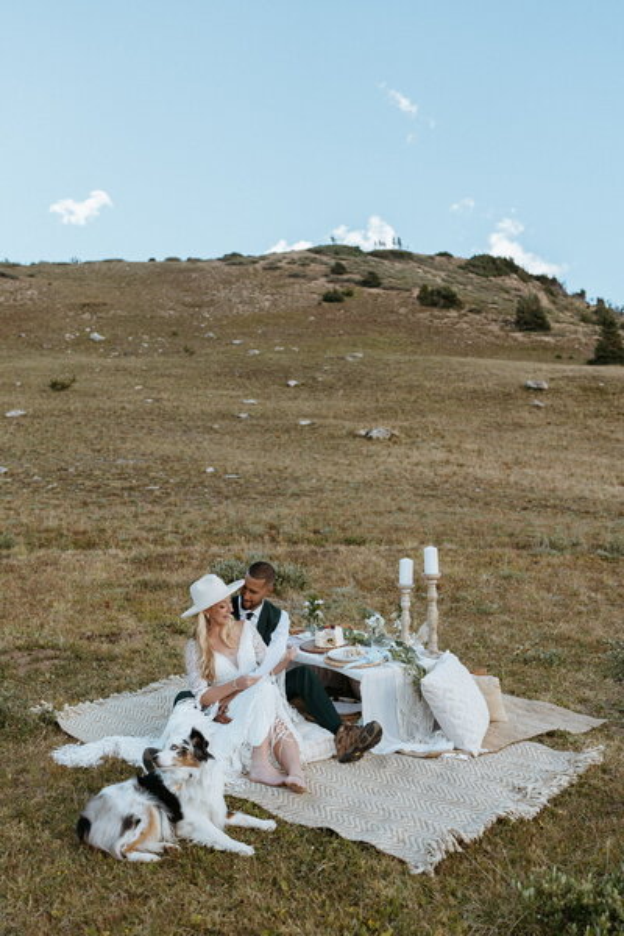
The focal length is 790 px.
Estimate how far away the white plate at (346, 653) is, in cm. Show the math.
Edges: (326, 658), (367, 649)
Physical size: about 36.2 cm
Size in the image = sqrt((367 - 326)^2 + (658 - 649)^2) = 42 px
Depth = focal length * physical size / size in the image = 790 * 36.2 / 42 = 680.9 cm
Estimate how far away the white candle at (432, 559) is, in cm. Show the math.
Edges: (430, 545), (431, 577)
Physical size: about 28.2 cm
Size in the image = sqrt((431 - 430)^2 + (577 - 545)^2) = 32 px
Depth = focal length * physical size / size in the image = 790 * 28.2 / 32 = 696.2 cm
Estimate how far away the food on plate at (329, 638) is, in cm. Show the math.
Edges: (313, 637), (344, 637)
Physical size: about 27.8 cm
Size in the image = 344 - 313 = 31 px
Depth = focal length * physical size / size in the image = 790 * 27.8 / 31 = 708.5 cm
